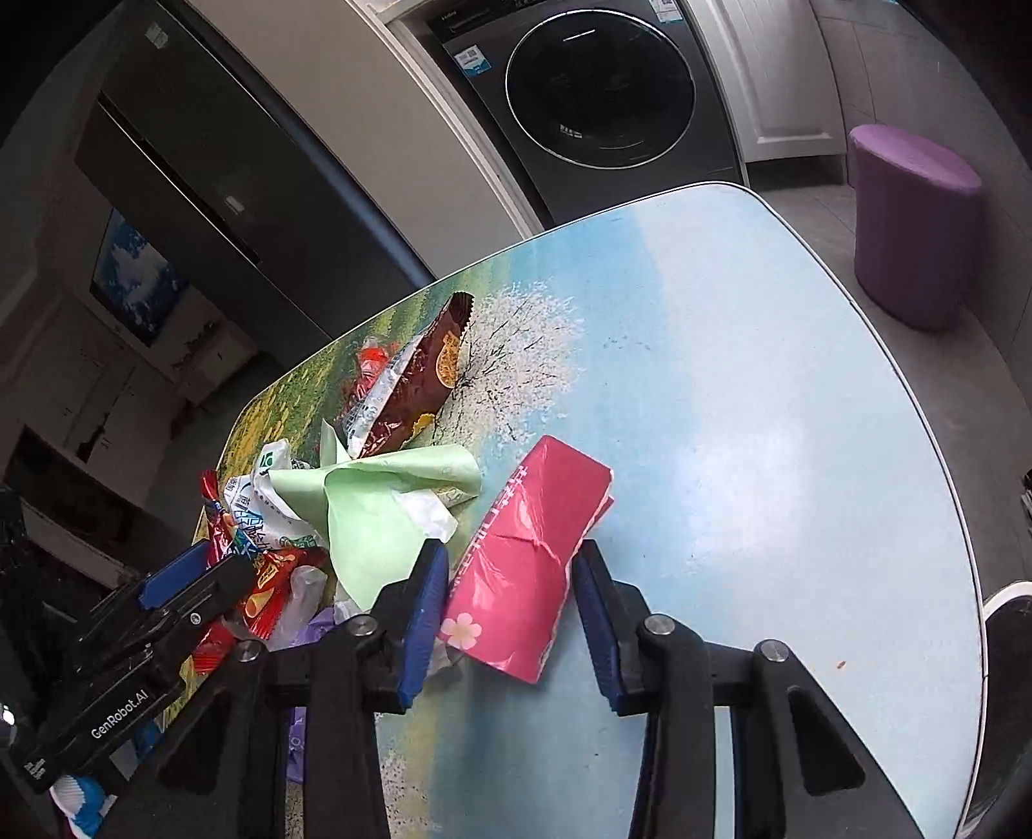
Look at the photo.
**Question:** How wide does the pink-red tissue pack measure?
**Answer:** It measures about 30 mm.

